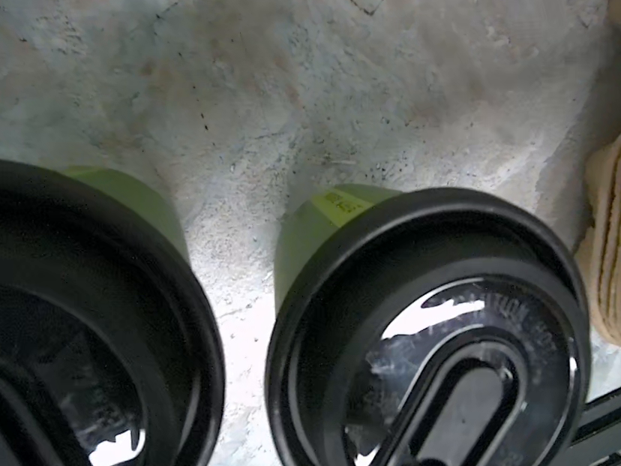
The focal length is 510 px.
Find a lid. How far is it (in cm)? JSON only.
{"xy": [430, 332], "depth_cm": 11.1}
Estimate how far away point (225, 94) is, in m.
0.20
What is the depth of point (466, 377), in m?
0.11
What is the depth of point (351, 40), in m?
0.20
